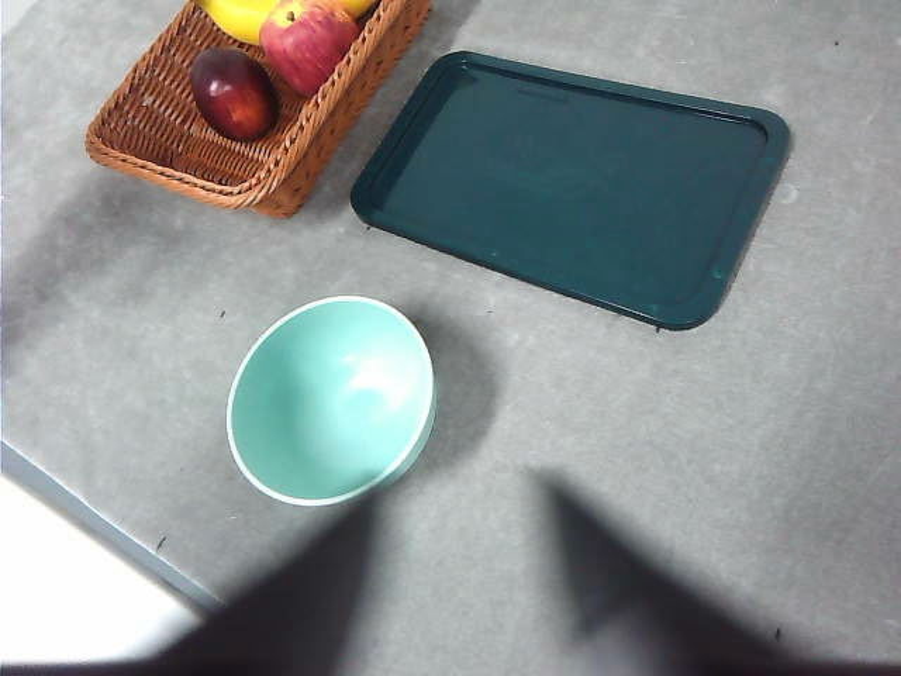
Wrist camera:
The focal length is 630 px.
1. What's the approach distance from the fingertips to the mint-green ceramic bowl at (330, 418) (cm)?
24.5 cm
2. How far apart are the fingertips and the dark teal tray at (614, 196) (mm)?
330 mm
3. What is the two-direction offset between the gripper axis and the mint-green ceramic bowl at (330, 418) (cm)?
left: 8.2 cm and down: 11.9 cm
